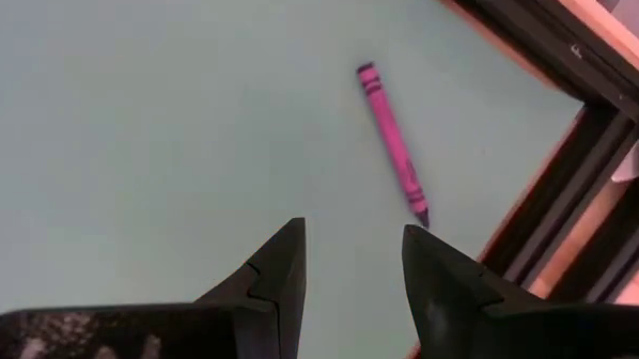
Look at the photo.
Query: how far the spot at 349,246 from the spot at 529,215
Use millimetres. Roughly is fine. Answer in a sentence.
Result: The real-world distance between the spot at 349,246 and the spot at 529,215 is approximately 96mm.
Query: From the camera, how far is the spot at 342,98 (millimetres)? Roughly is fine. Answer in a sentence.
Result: Measured from the camera, the spot at 342,98 is 170mm away.
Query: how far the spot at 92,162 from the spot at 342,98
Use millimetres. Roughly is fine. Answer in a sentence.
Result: Between the spot at 92,162 and the spot at 342,98, the distance is 125mm.
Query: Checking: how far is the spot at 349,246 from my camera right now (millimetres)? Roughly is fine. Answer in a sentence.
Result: From where the picture was taken, the spot at 349,246 is about 184mm away.
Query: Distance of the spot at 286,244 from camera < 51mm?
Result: No.
